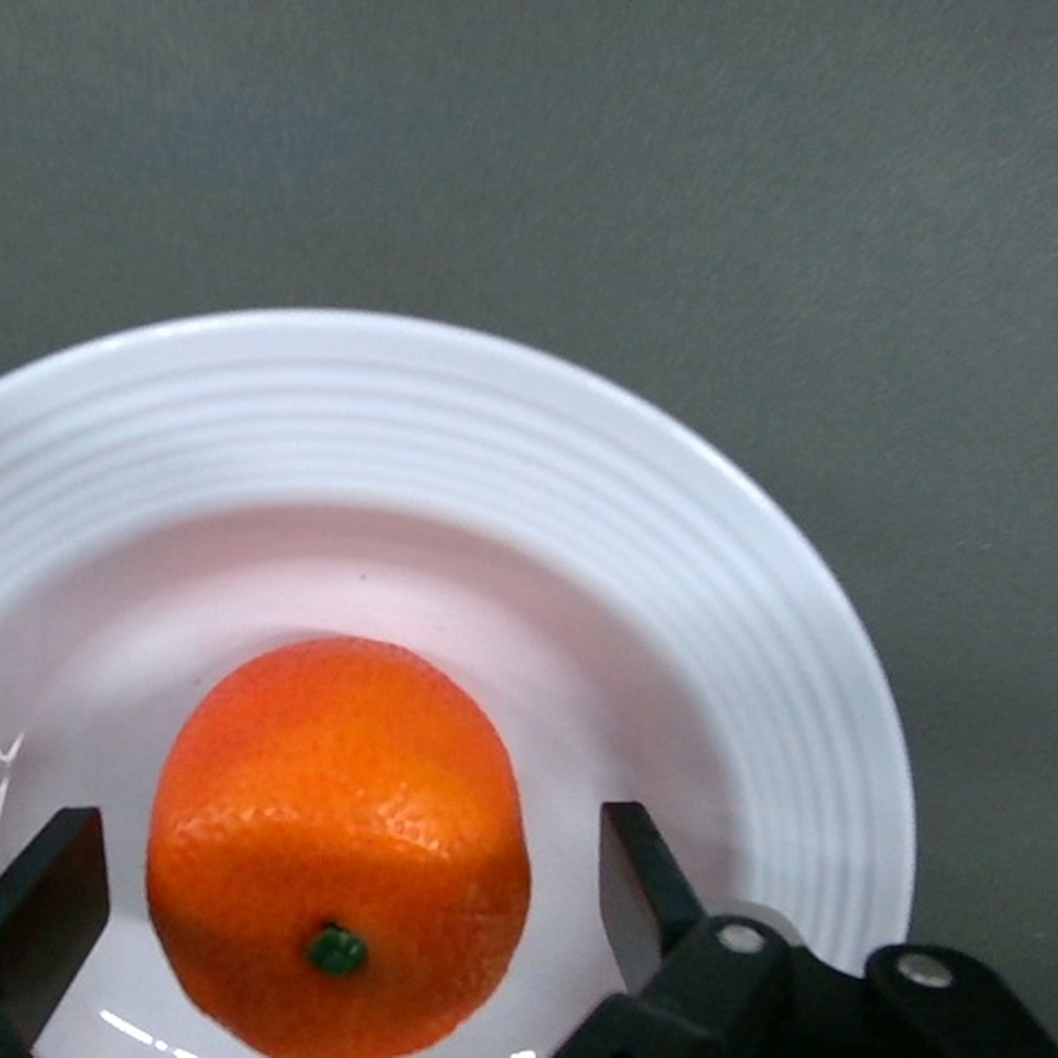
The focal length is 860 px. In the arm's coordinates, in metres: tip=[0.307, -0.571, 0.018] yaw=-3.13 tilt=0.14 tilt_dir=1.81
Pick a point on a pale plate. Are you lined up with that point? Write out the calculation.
Pale plate: at (362, 417)
Where the gripper would land: (356, 861)
Offset right in the image ≈ 0.003 m
Offset up in the image ≈ 0.085 m
Image right, in the arm's axes = (cos(yaw), sin(yaw)) = (cos(-3.13), sin(-3.13)) = (-1.000, -0.012)
Image up, in the arm's axes = (-sin(yaw), cos(yaw)) = (0.012, -1.000)
Move = offset right × image right + offset up × image up = 0.003 × (-1.000, -0.012) + 0.085 × (0.012, -1.000) = (-0.002, -0.085) m
Target = tip + move = (0.307, -0.571) + (-0.002, -0.085) = (0.305, -0.656) m
Distance to move = √((-0.002)² + (-0.085)²) = 0.085 m
Lined up (within 0.02 m)? 0.085 ≥ 0.02, so no
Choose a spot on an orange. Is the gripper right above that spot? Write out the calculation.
Orange: at (338, 838)
Where the gripper would land: (356, 861)
Offset right in the image ≈ -0.001 m
Offset up in the image ≈ 0.026 m
Image right, in the arm's axes = (cos(yaw), sin(yaw)) = (cos(-3.13), sin(-3.13)) = (-1.000, -0.012)
Image up, in the arm's axes = (-sin(yaw), cos(yaw)) = (0.012, -1.000)
Move = offset right × image right + offset up × image up = -0.001 × (-1.000, -0.012) + 0.026 × (0.012, -1.000) = (0.001, -0.026) m
Target = tip + move = (0.307, -0.571) + (0.001, -0.026) = (0.308, -0.597) m
Distance to move = √(0.001² + (-0.026)²) = 0.026 m
Lined up (within 0.02 m)? 0.026 ≥ 0.02, so no
